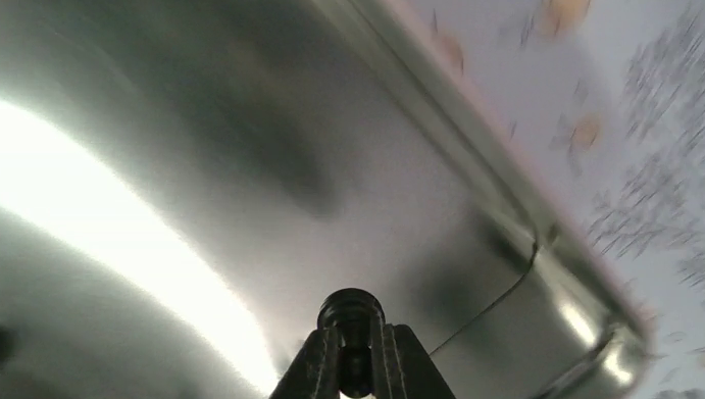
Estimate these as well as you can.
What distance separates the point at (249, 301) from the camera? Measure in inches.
~5.7 inches
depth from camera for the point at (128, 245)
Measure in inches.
~5.2 inches
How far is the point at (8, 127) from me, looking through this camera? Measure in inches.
~4.5 inches
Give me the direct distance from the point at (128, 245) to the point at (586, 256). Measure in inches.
~6.2 inches
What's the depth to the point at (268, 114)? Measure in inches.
~4.9 inches
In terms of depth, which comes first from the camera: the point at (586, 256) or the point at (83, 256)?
the point at (83, 256)
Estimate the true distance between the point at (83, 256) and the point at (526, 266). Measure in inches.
~5.7 inches
